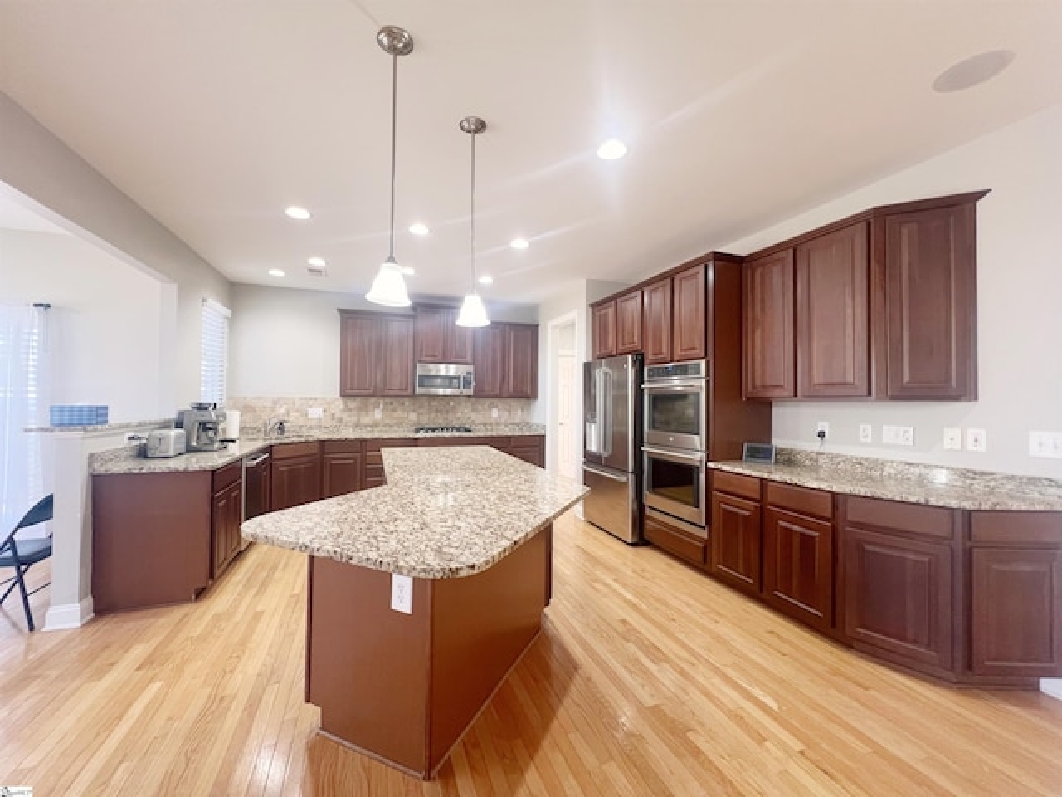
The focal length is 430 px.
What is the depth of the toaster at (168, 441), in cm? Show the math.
Endpoints: (144, 443), (186, 443)
Real size ≈ 28.6 cm
Size in pixels = 186 − 144 = 42 px
Distance = focal length × real size / size in pixels = 430 × 28.6 / 42 = 292.8 cm
